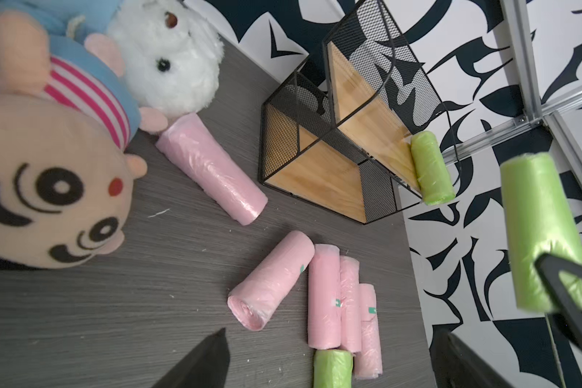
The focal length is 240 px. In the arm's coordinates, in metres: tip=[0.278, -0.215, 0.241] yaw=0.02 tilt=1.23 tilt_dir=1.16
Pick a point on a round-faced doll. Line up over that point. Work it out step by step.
Round-faced doll: pixel (45, 181)
Spot straight below the gripper: (137, 363)
Error right in the picture: about -0.103 m
Error up in the picture: about 0.080 m
Picture right, in the arm's axes = (cos(yaw), sin(yaw)) = (cos(0.02), sin(0.02)) = (1.000, 0.020)
Picture up, in the arm's axes = (-sin(yaw), cos(yaw)) = (-0.020, 1.000)
Move = error right * picture right + error up * picture up = -0.103 * (1.000, 0.020) + 0.080 * (-0.020, 1.000) = (-0.105, 0.078) m
New position = tip + move = (0.278, -0.215) + (-0.105, 0.078) = (0.173, -0.137) m
Length of the move = sqrt((-0.105)^2 + 0.078^2) = 0.131 m
Lined up to begin with (within 0.02 m)? 0.131 >= 0.02, so no
